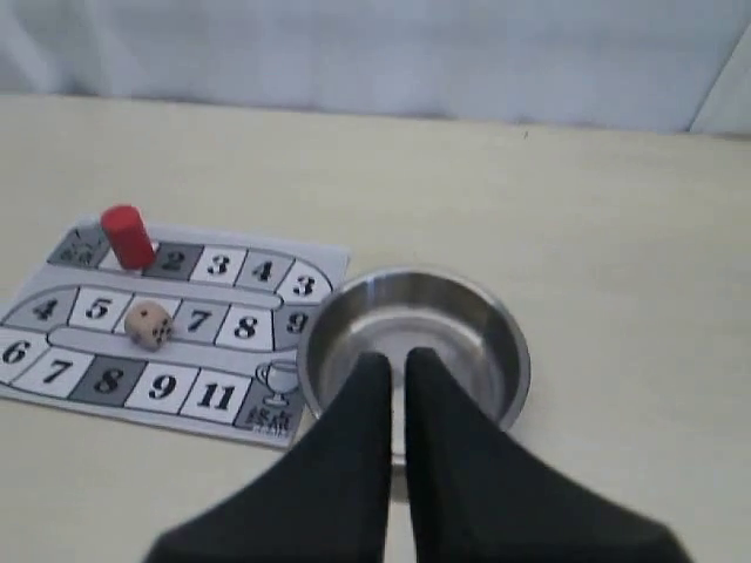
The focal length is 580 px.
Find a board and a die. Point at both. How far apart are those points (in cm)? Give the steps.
Board: at (241, 296), depth ≈ 54.2 cm
Die: at (147, 319), depth ≈ 48.7 cm
Offset in the image plane ≈ 6.7 cm
Depth offset = 54.2 − 48.7 = 5.5 cm
Total distance = √(offset in the image plane² + depth offset²) = √(6.7² + 5.5²) = 8.7 cm
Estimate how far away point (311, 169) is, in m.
0.671
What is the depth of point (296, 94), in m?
0.731
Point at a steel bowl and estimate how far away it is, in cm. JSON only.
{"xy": [390, 311], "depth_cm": 52.3}
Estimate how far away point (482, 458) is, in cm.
7.4
